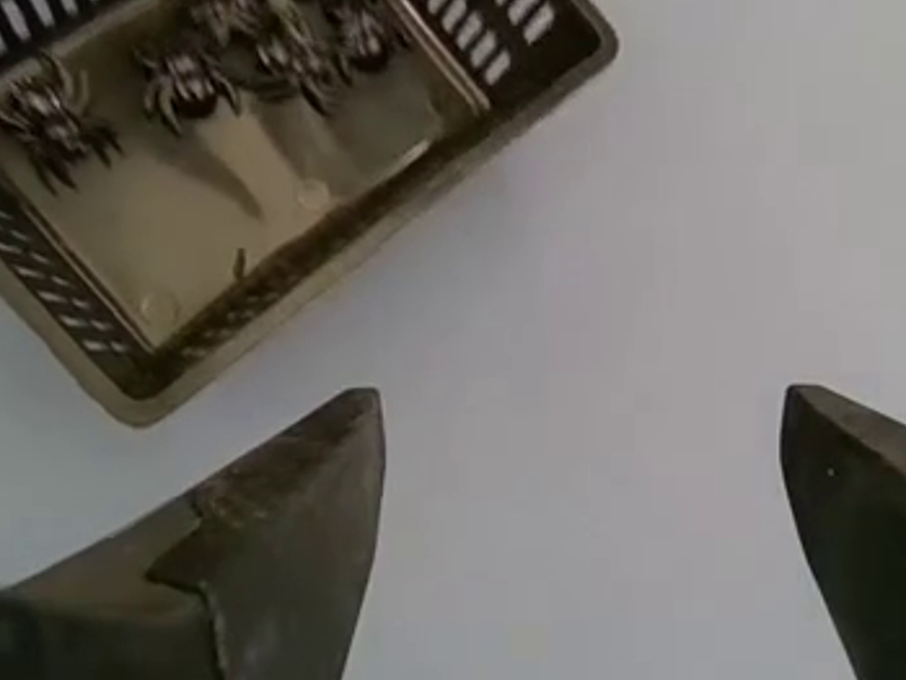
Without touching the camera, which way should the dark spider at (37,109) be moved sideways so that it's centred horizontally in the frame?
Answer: right
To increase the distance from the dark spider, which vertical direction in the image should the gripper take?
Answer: down
